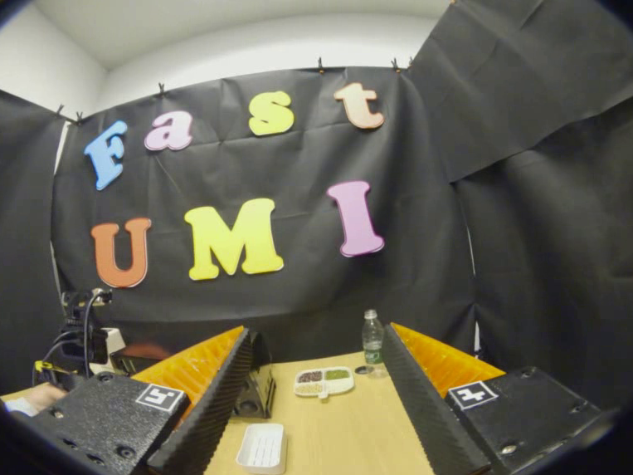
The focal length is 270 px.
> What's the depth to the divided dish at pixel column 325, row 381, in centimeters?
59.6 centimeters or so.
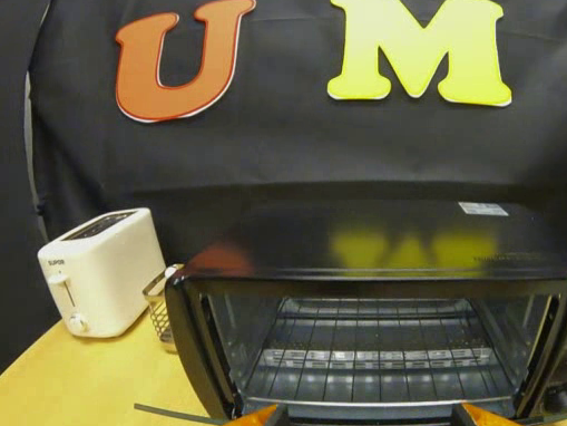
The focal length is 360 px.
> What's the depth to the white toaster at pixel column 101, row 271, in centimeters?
43.3 centimeters or so.
